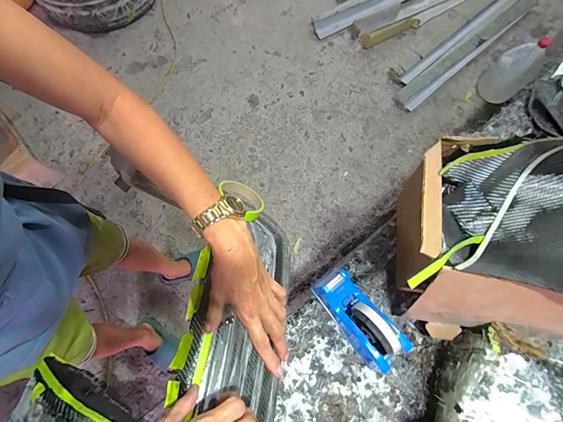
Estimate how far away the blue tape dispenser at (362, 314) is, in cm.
47.0
